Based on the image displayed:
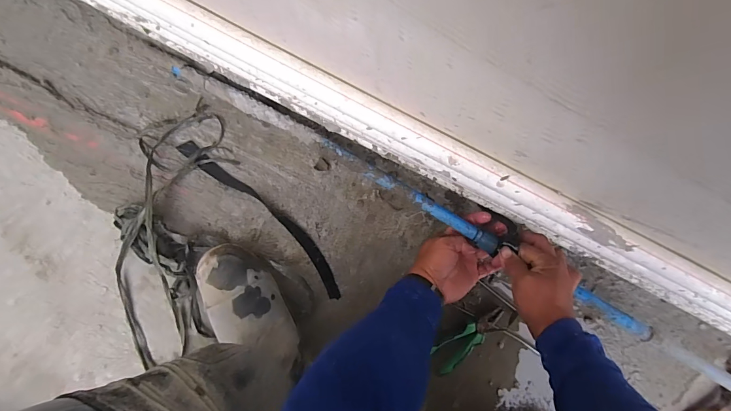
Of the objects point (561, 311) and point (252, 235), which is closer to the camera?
point (561, 311)

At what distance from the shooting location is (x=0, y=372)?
2.059 feet

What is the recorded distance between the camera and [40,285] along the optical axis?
0.619 meters

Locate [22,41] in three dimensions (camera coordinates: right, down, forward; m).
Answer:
(-0.526, -0.251, 0.574)

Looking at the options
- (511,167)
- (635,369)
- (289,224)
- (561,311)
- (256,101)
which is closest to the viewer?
(511,167)

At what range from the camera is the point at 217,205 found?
610 mm

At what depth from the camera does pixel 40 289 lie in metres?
0.620

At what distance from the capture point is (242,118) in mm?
600

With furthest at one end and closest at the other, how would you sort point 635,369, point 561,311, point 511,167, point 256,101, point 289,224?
point 635,369 → point 289,224 → point 256,101 → point 561,311 → point 511,167

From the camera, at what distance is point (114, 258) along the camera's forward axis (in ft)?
2.001

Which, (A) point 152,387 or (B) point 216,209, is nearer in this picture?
(A) point 152,387

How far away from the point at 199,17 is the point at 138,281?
1.571 ft

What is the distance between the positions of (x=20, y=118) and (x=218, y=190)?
0.319 m

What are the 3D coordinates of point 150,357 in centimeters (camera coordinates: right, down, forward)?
(-36.7, 25.9, 63.7)

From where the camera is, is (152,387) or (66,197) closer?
(152,387)

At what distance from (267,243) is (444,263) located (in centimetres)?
29.4

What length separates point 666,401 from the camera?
0.697 meters

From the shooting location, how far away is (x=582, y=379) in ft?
1.256

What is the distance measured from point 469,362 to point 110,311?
620mm

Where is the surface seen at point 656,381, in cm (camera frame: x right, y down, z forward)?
(54.2, 32.8, 69.6)

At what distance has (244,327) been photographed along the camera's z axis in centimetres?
56.1

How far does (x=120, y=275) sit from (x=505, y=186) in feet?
1.998

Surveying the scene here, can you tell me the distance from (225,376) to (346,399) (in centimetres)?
22.5
